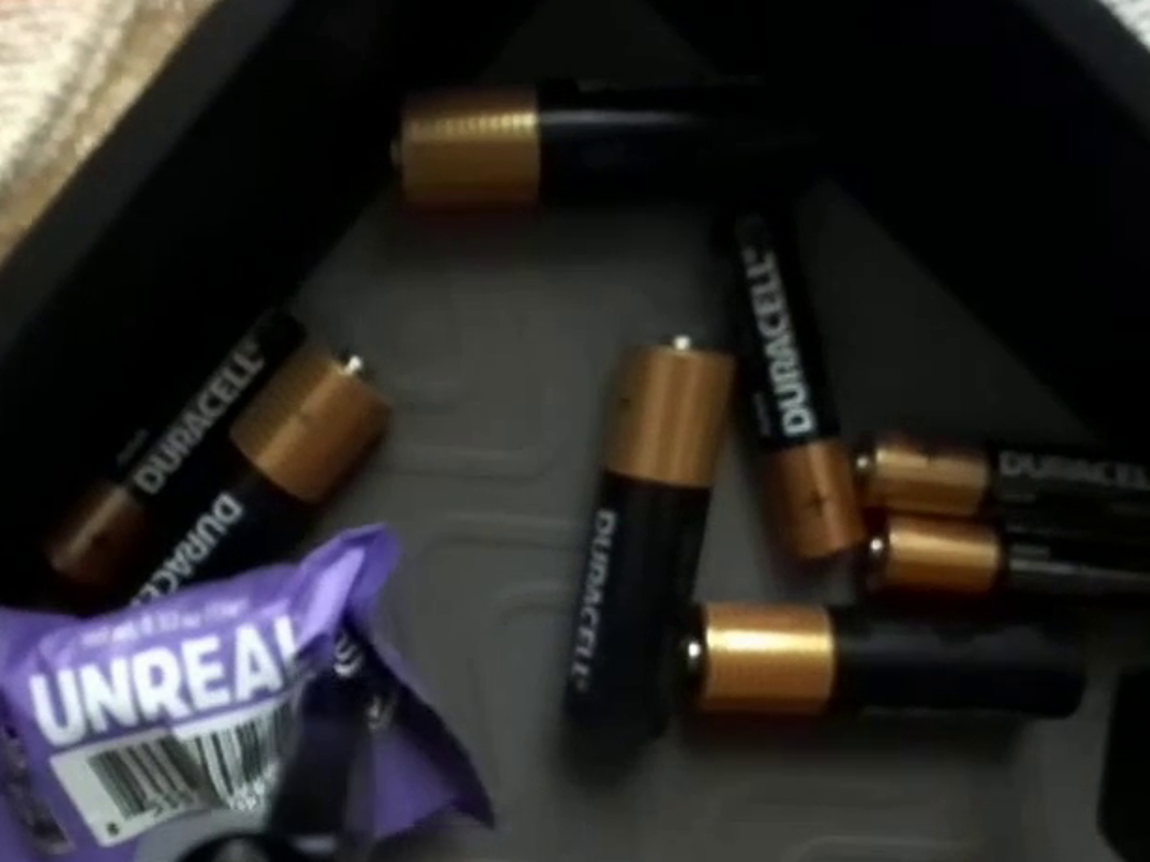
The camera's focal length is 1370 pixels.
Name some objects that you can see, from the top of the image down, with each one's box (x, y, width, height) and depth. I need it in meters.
- black and copper battery: [393, 81, 424, 127], 0.155 m
- black and copper battery: [717, 206, 150, 356], 0.168 m
- black and copper battery: [47, 309, 258, 287], 0.167 m
- black and copper battery: [564, 337, 170, 422], 0.165 m
- black and copper battery: [133, 345, 257, 258], 0.161 m
- black and copper battery: [682, 603, 404, 115], 0.167 m

